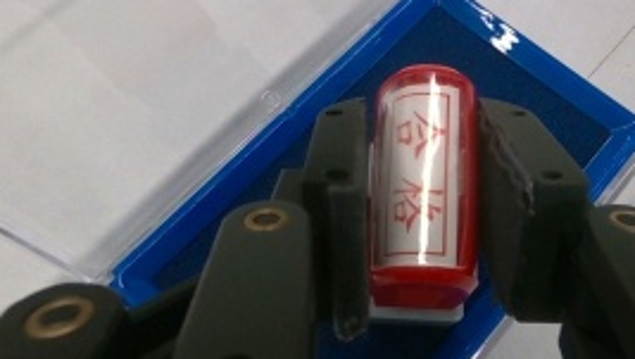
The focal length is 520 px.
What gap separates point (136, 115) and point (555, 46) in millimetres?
139

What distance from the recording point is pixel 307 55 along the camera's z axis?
17.4 centimetres

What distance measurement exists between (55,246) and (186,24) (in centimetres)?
8.2

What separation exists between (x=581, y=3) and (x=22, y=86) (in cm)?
19.0

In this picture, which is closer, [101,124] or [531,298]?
[531,298]

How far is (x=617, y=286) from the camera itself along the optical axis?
0.203 ft

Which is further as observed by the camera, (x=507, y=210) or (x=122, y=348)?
(x=507, y=210)

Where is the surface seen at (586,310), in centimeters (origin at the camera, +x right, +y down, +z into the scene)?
(4.1, 2.0, 7.3)

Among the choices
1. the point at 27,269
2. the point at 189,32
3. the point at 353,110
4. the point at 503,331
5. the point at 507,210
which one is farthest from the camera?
the point at 189,32

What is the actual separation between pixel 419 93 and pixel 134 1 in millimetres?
127

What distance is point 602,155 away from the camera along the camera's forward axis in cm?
13.5

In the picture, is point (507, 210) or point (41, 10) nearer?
point (507, 210)

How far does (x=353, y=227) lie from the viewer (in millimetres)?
83

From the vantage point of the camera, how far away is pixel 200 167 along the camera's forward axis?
6.48 inches

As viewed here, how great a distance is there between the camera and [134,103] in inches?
6.88

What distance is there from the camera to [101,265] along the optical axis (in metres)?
0.16

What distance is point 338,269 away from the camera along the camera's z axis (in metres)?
0.09

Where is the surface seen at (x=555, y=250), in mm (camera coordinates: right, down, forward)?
(39, 12, 79)

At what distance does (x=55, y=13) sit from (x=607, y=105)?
18.4cm

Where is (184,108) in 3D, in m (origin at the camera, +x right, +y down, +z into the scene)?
(-0.042, -0.023, 0.172)

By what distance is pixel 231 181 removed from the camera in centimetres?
14.4

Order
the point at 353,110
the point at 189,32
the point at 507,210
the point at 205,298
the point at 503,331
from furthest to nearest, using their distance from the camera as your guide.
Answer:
the point at 189,32, the point at 503,331, the point at 353,110, the point at 507,210, the point at 205,298

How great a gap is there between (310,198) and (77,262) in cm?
10.2
